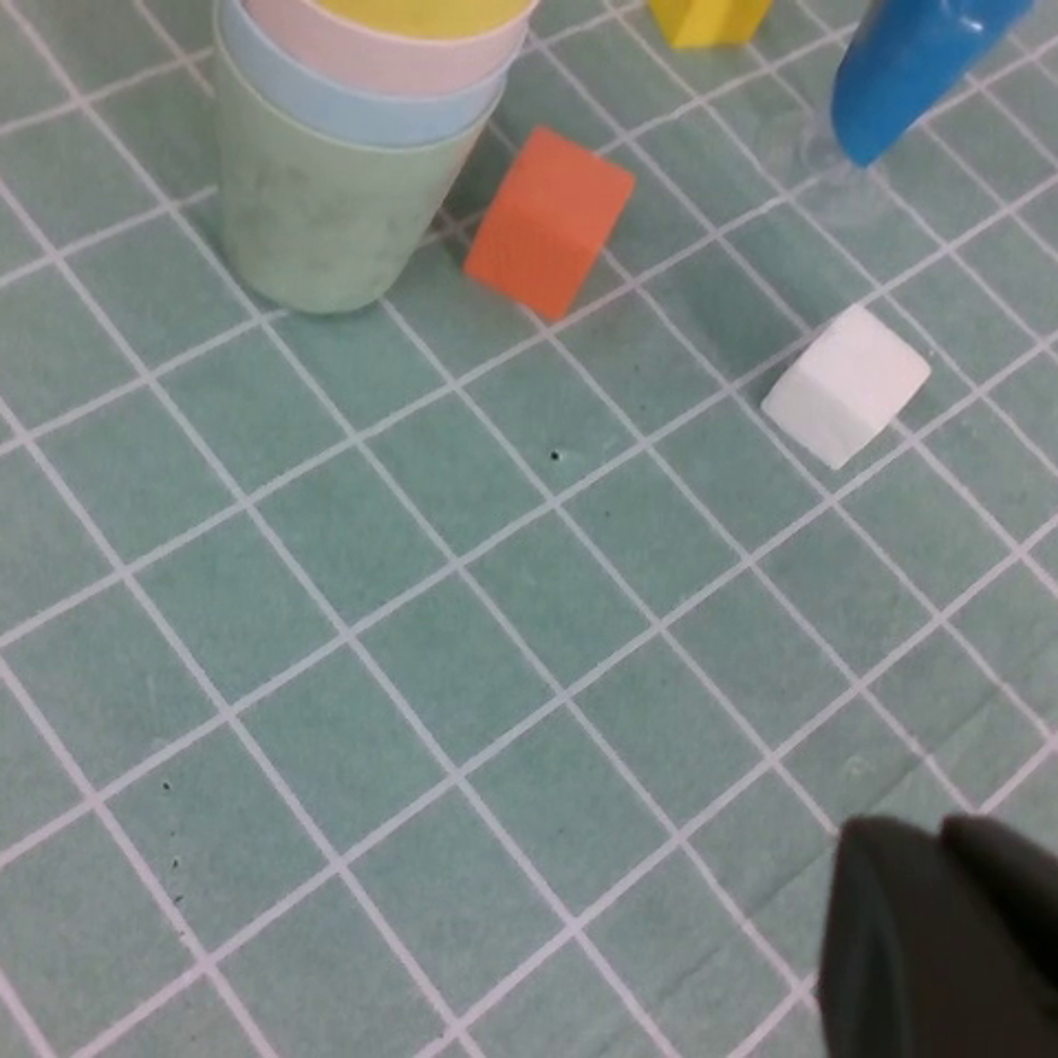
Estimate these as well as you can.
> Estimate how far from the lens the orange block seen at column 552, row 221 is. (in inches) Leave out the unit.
16.1
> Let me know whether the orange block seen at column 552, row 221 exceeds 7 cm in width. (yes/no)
no
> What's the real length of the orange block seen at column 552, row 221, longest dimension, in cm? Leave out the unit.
5.0
